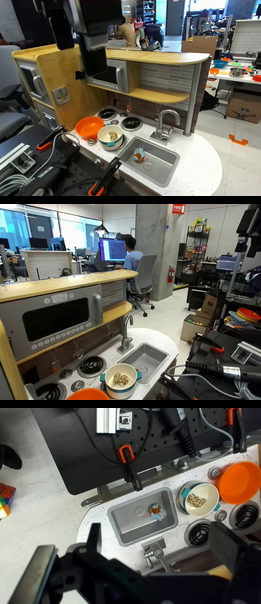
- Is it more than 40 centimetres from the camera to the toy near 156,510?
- yes
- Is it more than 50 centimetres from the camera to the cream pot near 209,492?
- yes
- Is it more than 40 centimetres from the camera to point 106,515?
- yes
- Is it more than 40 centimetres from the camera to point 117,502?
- yes
